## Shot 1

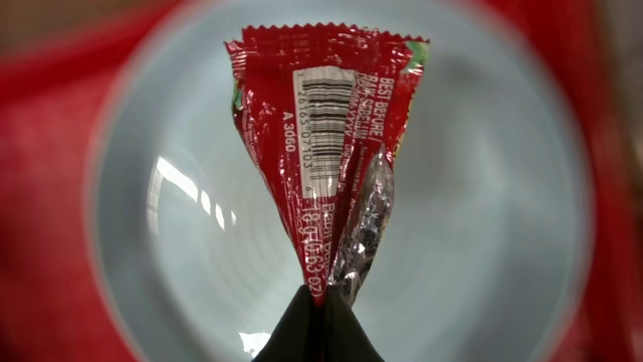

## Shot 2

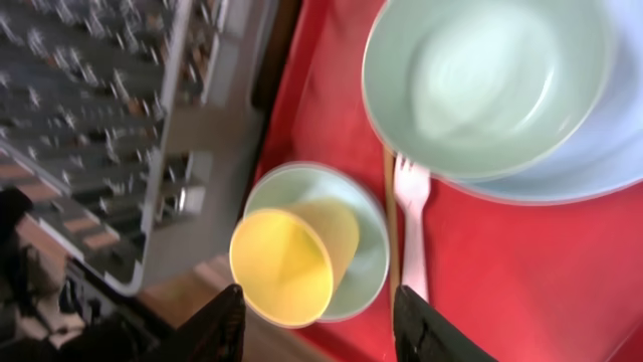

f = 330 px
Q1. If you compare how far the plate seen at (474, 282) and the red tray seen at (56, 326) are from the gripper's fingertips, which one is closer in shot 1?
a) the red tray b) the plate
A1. b) the plate

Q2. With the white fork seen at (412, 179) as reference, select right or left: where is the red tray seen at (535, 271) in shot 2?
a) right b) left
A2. a) right

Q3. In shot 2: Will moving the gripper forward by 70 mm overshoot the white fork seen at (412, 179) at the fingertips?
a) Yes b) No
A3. b) No

